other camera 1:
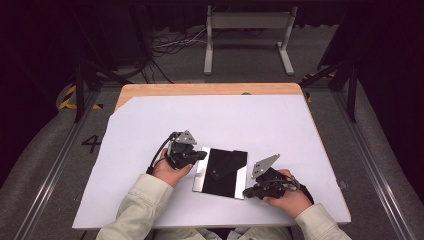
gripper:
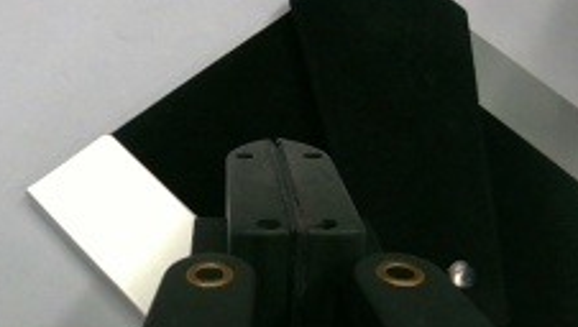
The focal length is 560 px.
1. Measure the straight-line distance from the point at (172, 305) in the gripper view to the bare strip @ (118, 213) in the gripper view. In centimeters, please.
About 9.0 centimetres.
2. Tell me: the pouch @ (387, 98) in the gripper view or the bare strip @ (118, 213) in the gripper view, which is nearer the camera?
That would be the bare strip.
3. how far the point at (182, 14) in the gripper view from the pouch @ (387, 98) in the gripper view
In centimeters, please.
Around 7.8 centimetres.
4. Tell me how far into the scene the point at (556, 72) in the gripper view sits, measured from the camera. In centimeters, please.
The camera is 22.5 centimetres from the point at (556, 72) in the gripper view.
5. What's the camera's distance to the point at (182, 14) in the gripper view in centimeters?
The point at (182, 14) in the gripper view sits about 20.0 centimetres away.
